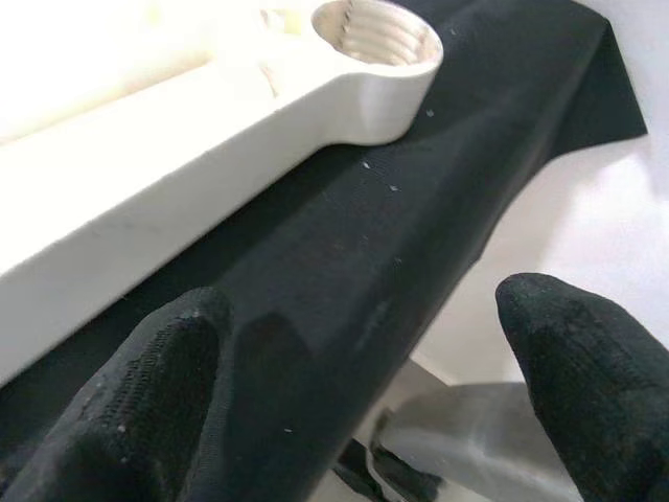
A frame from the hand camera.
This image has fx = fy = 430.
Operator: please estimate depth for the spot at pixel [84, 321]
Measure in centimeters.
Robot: 12.1 cm.
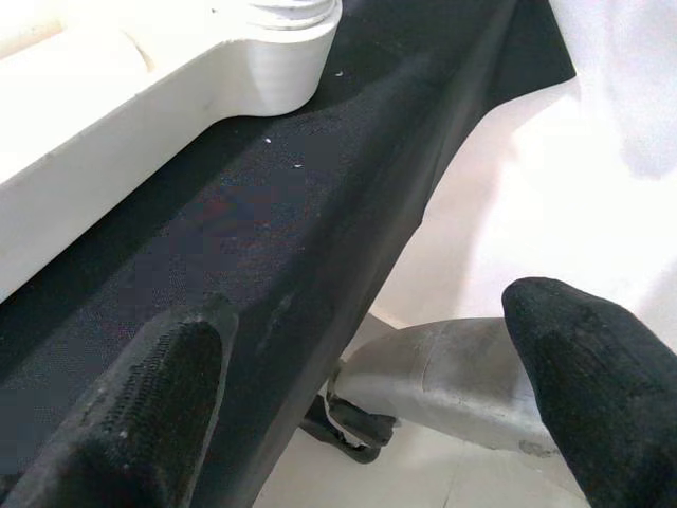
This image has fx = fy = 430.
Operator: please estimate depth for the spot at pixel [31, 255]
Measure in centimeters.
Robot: 11.9 cm.
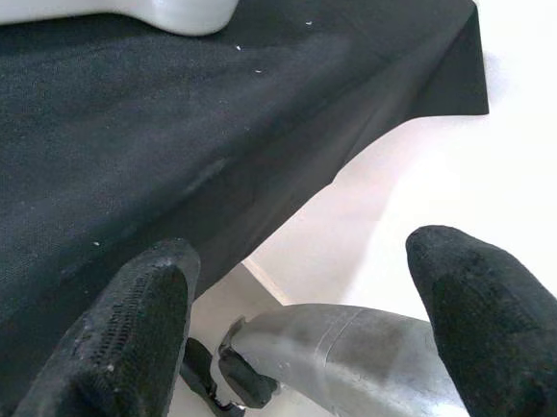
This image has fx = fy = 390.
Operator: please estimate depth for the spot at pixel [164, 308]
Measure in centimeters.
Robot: 7.6 cm.
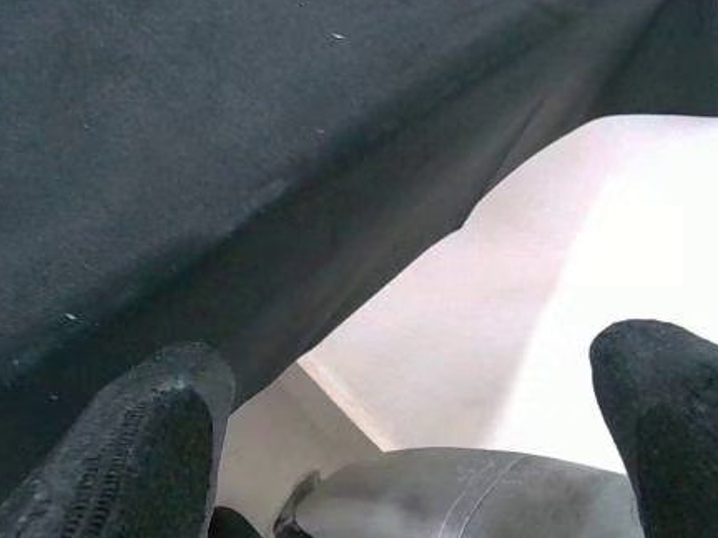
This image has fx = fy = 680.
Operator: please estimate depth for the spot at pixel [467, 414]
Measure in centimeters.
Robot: 72.7 cm.
